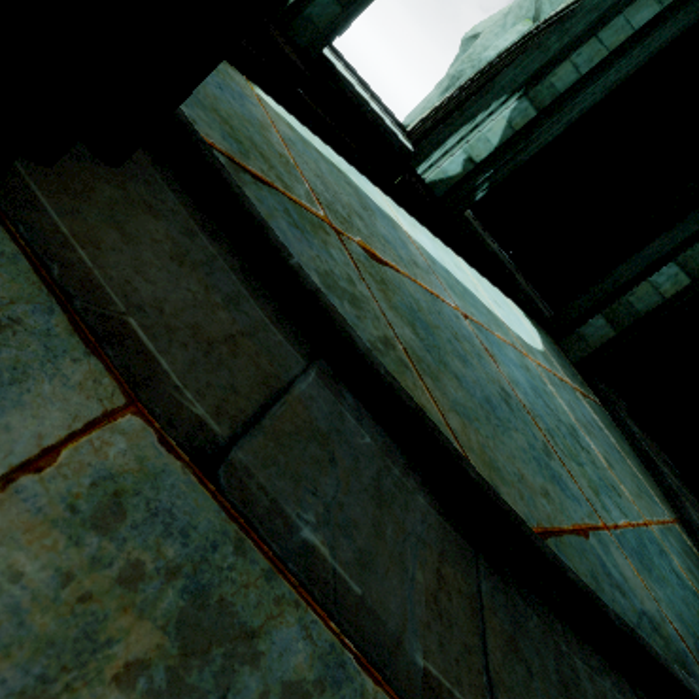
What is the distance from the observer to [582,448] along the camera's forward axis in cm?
466

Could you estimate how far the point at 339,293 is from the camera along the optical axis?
238 centimetres

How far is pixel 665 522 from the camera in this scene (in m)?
5.68

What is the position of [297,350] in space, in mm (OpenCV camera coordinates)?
(-135, -4, 1595)

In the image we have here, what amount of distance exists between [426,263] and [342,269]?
193 centimetres

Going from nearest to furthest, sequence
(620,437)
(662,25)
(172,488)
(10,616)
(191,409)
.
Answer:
(10,616), (172,488), (191,409), (620,437), (662,25)

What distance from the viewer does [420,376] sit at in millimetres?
2541

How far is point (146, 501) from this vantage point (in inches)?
35.2

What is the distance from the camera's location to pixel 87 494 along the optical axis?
822mm

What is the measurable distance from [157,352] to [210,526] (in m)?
0.34

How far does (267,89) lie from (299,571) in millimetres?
7283

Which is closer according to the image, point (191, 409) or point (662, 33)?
point (191, 409)

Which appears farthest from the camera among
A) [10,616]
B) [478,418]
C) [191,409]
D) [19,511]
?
[478,418]

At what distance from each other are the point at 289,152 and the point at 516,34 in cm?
1106

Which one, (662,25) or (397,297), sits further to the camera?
(662,25)

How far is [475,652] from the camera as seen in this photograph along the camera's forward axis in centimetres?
137

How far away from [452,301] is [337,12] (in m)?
5.15

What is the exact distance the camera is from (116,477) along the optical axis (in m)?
0.88

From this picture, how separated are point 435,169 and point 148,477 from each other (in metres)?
8.96

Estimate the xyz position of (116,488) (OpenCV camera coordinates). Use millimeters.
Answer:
(-321, 186, 864)

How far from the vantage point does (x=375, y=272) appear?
305cm

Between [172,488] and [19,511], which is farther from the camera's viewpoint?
[172,488]

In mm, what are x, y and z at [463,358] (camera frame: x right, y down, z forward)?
(644, 34, 3420)
